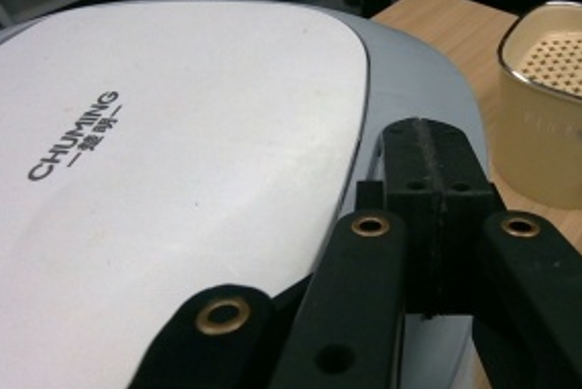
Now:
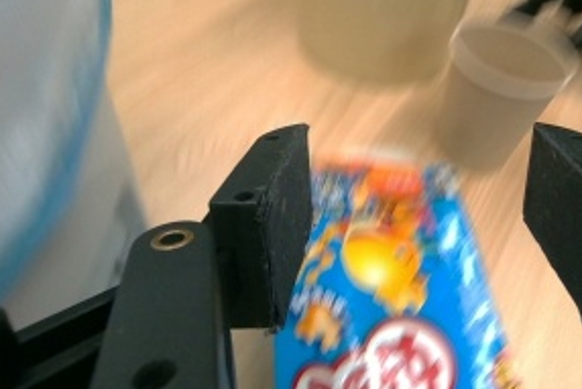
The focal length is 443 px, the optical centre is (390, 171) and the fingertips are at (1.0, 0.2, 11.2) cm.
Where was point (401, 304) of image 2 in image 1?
out of view
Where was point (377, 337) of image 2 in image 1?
out of view
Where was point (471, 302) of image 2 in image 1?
out of view
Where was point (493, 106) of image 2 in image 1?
out of view
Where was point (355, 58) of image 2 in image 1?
[547, 189]
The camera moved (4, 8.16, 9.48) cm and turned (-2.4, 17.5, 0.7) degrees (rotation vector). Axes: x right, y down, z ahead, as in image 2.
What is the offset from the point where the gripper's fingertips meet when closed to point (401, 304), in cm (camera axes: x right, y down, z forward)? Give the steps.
Match in image 1: out of view, so can't triangulate
Estimated depth: about 21.1 cm
Right of the camera = (x - centre x) * depth / focal length = (401 - 390) * 21.1 / 443 = 0.5 cm
Down from the camera = (y - centre y) * depth / focal length = (304 - 171) * 21.1 / 443 = 6.3 cm
Offset = (right, down, depth) - fingertips = (0.5, 6.3, 21.1) - (1.0, 0.2, 11.2) = (-0.5, 6.1, 9.9) cm
Is that point where the fingertips would close? no
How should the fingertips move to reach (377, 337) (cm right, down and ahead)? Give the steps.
Match in image 1: out of view, so can't triangulate
Estimated depth: about 19.7 cm
Right of the camera = (x - centre x) * depth / focal length = (377 - 390) * 19.7 / 443 = -0.6 cm
Down from the camera = (y - centre y) * depth / focal length = (337 - 171) * 19.7 / 443 = 7.4 cm
Offset = (right, down, depth) - fingertips = (-0.6, 7.4, 19.7) - (1.0, 0.2, 11.2) = (-1.6, 7.2, 8.5) cm
Is that point where the fingertips would close? no
